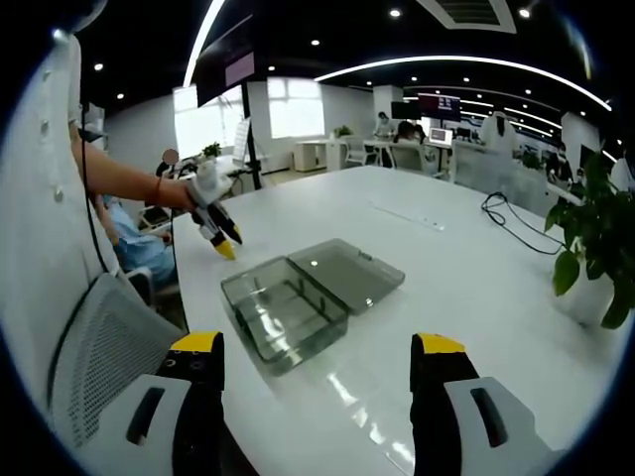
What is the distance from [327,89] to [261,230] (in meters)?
6.31

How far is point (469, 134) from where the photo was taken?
4.53m

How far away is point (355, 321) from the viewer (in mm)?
270

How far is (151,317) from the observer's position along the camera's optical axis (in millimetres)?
199

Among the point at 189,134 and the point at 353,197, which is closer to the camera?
the point at 353,197

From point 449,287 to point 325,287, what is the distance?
0.21 metres

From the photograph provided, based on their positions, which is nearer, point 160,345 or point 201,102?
point 160,345

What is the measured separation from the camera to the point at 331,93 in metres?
5.09

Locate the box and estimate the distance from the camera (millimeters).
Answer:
(287, 309), 296 millimeters

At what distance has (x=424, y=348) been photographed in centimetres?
8.7

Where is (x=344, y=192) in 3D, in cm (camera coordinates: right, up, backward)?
(9.9, 18.7, -77.1)

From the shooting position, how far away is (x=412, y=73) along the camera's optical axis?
3756 mm

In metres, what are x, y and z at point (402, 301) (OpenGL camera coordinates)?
(0.127, -0.090, -0.292)

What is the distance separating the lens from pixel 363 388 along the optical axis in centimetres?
18.3

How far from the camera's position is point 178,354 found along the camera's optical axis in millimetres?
76

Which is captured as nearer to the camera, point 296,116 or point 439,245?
point 439,245

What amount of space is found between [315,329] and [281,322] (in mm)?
49

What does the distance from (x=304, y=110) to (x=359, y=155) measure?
2.74m
